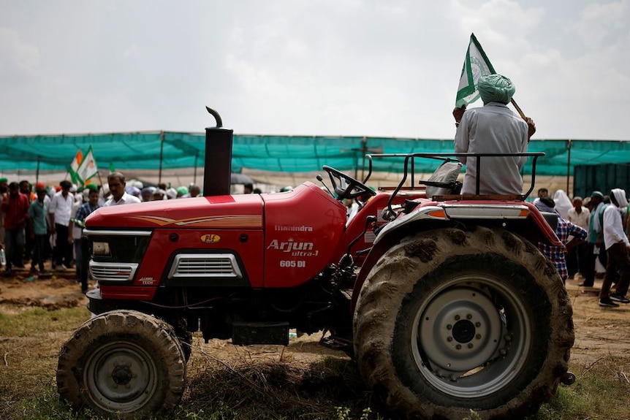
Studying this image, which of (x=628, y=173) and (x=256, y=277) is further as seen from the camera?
(x=628, y=173)

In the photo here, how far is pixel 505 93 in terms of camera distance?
4.49 m

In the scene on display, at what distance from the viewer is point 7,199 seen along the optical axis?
42.9 feet

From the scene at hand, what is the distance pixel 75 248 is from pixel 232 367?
7576mm

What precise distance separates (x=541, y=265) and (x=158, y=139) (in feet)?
42.9

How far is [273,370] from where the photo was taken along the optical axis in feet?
16.8

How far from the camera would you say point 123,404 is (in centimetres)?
413

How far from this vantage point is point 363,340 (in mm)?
3906

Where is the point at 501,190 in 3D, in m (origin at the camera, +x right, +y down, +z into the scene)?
(1.40, -0.15, 4.47)

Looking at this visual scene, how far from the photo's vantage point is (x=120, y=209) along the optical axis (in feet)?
15.0

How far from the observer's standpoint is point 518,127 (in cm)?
445

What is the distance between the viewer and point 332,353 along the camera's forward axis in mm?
6441

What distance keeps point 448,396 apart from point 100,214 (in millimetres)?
2834

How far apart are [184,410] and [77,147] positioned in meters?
14.3

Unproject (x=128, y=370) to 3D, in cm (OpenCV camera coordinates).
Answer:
(-129, 111, 414)

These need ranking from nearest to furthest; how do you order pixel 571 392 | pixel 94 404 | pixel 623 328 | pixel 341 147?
pixel 94 404, pixel 571 392, pixel 623 328, pixel 341 147

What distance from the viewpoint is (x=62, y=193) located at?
13.4m

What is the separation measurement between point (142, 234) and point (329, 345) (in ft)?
5.46

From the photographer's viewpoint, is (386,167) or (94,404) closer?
(94,404)

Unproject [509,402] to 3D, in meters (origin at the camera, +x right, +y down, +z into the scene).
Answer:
(1.30, 1.29, 4.00)

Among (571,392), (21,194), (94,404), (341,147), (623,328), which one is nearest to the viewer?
(94,404)

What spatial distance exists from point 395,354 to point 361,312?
34 centimetres

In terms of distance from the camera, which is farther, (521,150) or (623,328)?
(623,328)
